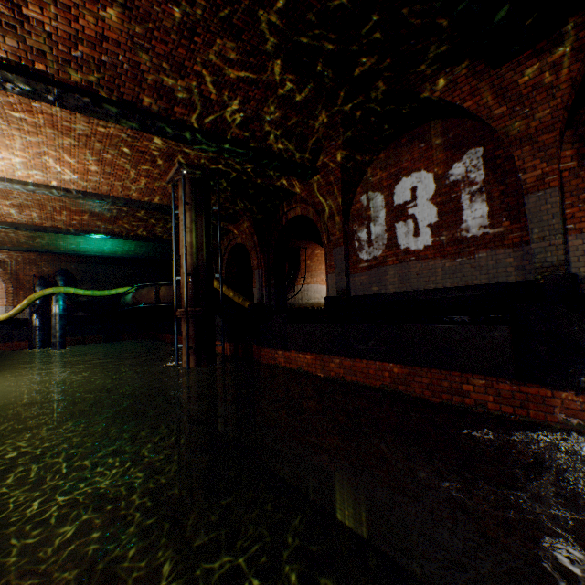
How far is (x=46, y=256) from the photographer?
1933 cm

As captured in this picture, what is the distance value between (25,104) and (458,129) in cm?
899

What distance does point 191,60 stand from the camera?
5.05m

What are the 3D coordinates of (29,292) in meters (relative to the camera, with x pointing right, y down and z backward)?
(-17.51, -0.03, -19.48)

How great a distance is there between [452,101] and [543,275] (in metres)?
3.67

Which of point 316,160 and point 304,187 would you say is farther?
point 304,187

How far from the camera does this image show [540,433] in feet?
12.0

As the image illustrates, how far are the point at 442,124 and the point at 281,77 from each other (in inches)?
154

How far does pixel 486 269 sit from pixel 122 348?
72.0 feet

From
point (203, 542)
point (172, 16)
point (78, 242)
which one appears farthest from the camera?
point (78, 242)

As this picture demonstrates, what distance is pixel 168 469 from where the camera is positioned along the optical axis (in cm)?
1034

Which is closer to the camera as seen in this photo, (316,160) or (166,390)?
(316,160)

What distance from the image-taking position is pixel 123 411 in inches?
672

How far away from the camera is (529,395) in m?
3.73

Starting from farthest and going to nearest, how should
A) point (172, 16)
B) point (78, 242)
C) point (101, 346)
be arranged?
point (101, 346) > point (78, 242) > point (172, 16)

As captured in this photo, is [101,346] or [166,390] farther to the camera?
[101,346]

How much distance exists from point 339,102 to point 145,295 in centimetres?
1247

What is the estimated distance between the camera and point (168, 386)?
17609 mm

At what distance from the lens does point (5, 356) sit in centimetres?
1694

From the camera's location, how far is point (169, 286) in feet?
47.6

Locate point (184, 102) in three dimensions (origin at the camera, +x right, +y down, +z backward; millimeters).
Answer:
(-2150, -3764, -5805)

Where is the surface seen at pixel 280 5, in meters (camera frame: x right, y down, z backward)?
(-0.18, -4.15, -4.23)

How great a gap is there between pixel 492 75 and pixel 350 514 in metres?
8.80
